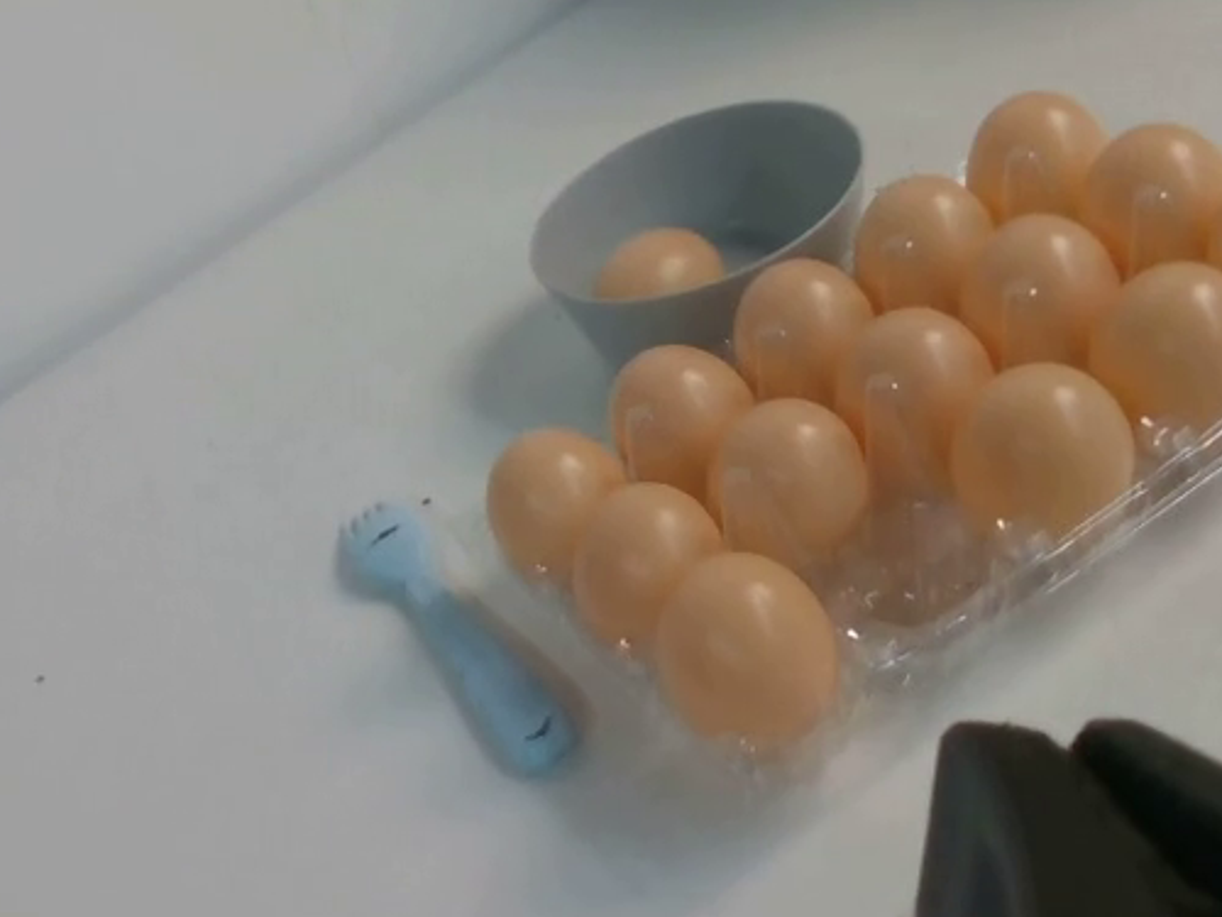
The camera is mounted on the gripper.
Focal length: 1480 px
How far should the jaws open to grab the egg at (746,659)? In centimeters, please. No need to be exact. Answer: 4 centimeters, roughly.
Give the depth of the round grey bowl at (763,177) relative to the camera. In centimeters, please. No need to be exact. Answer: Looks like 56 centimeters.
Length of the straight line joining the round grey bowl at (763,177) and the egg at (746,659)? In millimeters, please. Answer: About 284 millimeters apart.
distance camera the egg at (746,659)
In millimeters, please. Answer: Estimated at 335 millimeters.
